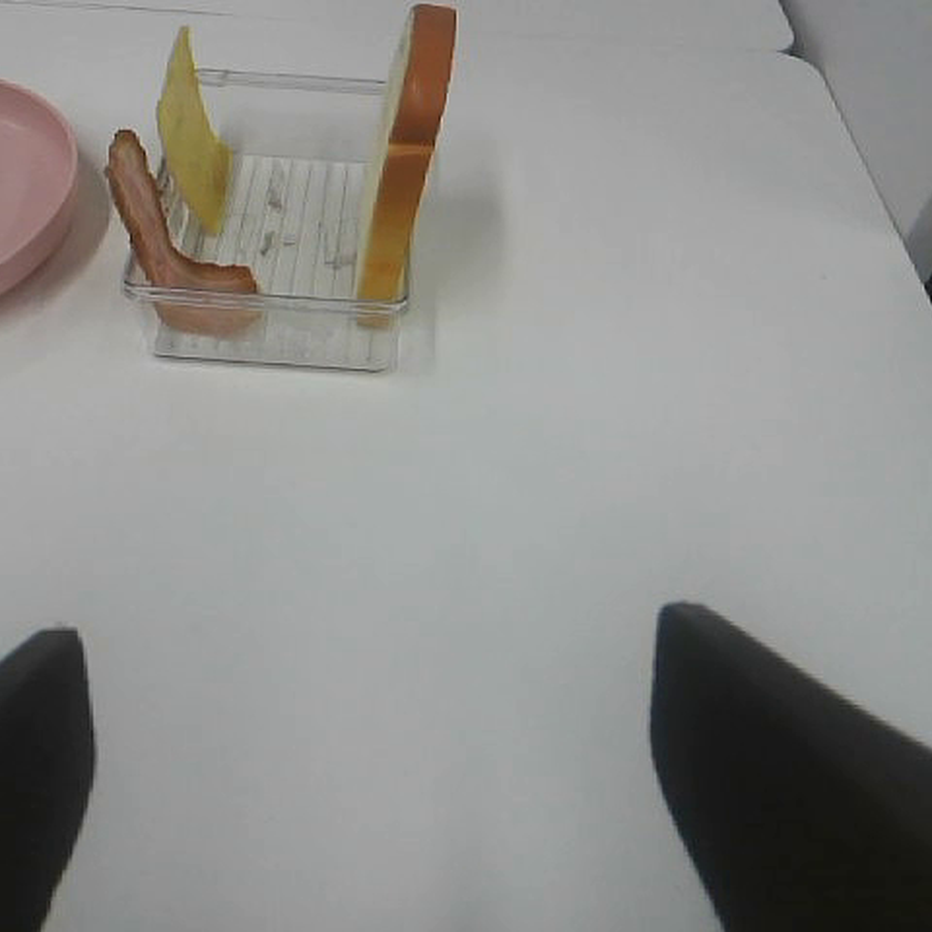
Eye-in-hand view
If the camera were level and pointing due south, would the brown bacon strip be toward the east or west?

east

Pushing the brown bacon strip leftward: does that bring it nearer the image centre?

no

